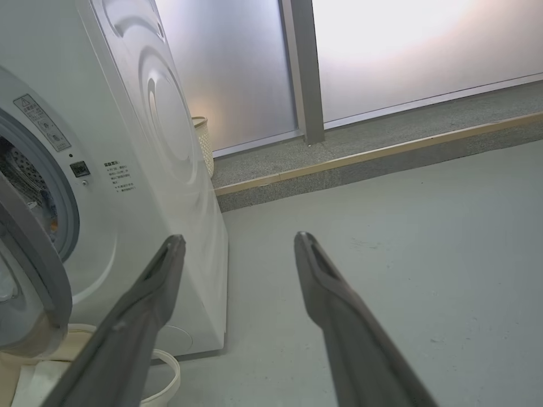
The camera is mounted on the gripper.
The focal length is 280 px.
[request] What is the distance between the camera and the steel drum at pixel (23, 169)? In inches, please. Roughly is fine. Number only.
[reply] 16
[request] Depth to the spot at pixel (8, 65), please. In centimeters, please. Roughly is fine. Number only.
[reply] 31
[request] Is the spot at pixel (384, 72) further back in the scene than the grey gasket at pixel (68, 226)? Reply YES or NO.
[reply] YES
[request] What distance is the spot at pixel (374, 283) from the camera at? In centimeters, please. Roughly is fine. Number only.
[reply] 77
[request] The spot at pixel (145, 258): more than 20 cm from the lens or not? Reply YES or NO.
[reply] YES
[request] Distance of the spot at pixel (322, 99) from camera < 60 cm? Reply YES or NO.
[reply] NO
